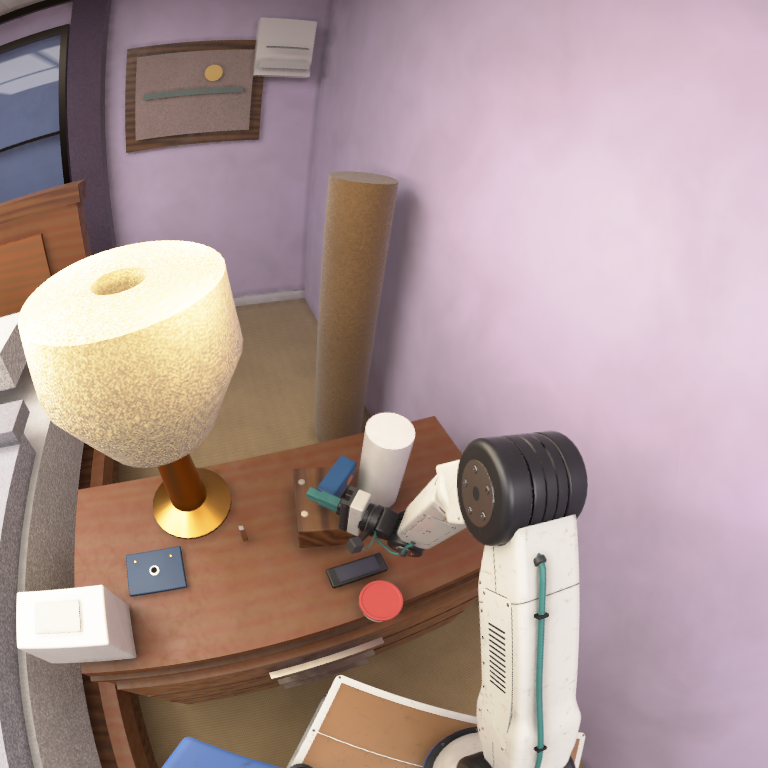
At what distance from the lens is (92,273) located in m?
0.492

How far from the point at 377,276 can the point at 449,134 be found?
0.610 metres

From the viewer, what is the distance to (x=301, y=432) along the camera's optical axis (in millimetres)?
2066

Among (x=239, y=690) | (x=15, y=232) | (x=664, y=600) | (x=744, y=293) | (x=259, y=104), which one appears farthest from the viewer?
(x=259, y=104)

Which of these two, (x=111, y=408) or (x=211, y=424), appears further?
(x=211, y=424)

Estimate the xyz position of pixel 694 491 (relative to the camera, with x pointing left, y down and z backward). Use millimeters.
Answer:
(-660, 228, -596)

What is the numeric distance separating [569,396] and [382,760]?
0.918 metres

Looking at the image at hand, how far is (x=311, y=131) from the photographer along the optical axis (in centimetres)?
234.4

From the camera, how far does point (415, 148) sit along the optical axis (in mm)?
1312

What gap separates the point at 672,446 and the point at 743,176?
1.865ft

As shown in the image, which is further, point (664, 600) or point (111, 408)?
point (664, 600)

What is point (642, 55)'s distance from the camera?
1.487 ft

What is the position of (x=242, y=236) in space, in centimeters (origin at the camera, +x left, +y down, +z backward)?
(110.2, -114.8, -267.0)

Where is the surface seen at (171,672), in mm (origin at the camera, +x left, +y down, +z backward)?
(461, 626, -565)

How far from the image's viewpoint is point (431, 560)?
860 millimetres

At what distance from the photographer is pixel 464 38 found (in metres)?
0.886

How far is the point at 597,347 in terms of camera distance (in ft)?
2.641

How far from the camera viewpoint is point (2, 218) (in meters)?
0.935

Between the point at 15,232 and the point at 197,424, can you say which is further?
the point at 15,232

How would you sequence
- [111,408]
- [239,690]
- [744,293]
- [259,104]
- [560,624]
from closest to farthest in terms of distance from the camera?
[560,624] → [111,408] → [744,293] → [239,690] → [259,104]

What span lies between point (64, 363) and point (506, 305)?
106.5 centimetres

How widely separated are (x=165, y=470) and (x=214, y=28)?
273.1cm

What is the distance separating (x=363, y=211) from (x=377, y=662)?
1.674 metres
